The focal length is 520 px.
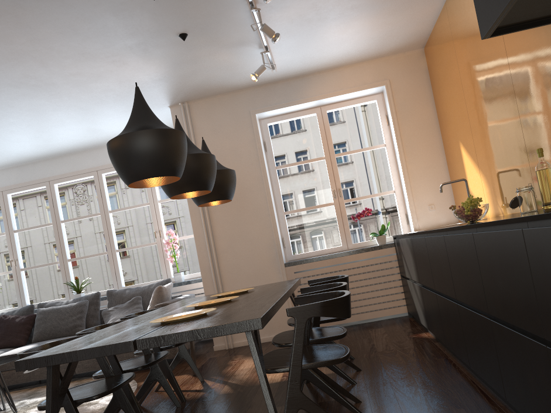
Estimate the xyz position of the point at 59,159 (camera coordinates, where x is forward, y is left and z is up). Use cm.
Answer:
(703, 291, 62)

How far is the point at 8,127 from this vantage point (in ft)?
18.3

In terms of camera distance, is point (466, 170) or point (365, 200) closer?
point (466, 170)

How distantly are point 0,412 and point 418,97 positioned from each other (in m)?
5.06

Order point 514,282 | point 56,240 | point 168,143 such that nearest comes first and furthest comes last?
point 514,282 < point 168,143 < point 56,240

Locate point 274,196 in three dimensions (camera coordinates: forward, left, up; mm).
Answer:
(5956, 14, 115)

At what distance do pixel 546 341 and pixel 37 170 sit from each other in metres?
6.81

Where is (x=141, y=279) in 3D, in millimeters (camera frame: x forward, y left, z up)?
(61308, 15929, -8699)

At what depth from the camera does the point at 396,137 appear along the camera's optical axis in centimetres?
560

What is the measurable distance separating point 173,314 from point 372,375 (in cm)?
139

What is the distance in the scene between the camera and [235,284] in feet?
18.6

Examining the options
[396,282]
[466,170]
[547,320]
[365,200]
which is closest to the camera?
[547,320]

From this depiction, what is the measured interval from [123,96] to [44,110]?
804 mm

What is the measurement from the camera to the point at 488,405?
247 centimetres

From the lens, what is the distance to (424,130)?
18.3ft

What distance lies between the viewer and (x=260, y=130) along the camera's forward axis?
5943 mm

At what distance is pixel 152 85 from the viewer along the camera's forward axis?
5.18 m

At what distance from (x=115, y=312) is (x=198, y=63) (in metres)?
2.95

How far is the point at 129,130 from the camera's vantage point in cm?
260

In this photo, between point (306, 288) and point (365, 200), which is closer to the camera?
point (306, 288)

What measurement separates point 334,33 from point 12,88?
9.51ft

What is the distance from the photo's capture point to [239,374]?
4.21 metres

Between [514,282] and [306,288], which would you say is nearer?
[514,282]
